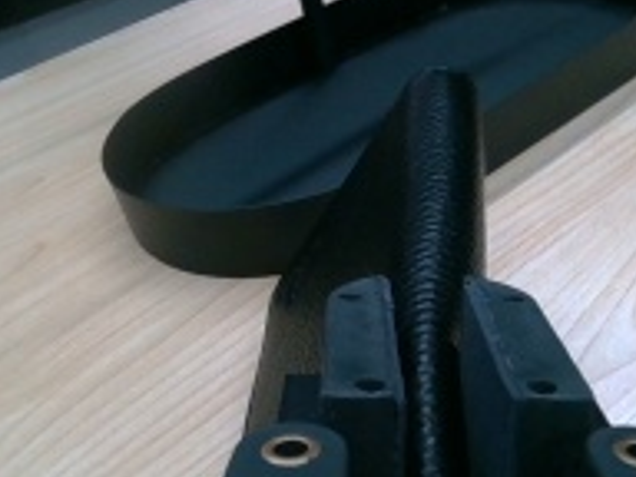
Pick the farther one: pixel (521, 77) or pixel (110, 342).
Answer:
pixel (521, 77)
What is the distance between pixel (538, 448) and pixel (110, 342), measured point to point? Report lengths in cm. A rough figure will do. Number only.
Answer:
21
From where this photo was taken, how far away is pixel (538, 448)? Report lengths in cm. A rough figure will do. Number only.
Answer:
7
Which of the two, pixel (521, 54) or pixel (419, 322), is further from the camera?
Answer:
pixel (521, 54)
